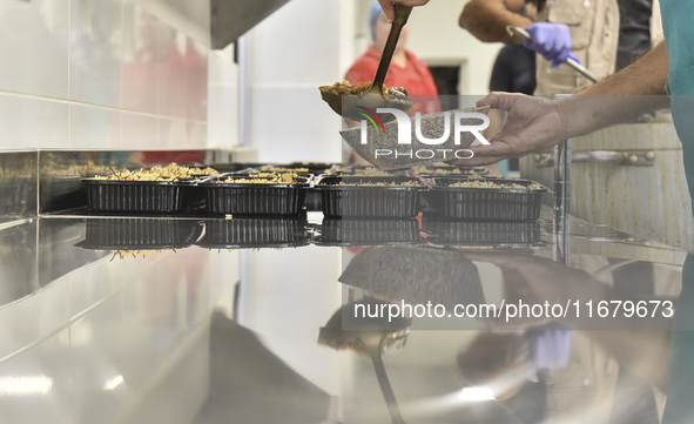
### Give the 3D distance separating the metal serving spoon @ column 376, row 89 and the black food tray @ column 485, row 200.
19 cm.

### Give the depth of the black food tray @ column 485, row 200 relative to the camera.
131 cm.

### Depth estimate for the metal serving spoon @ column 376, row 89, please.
127 cm.

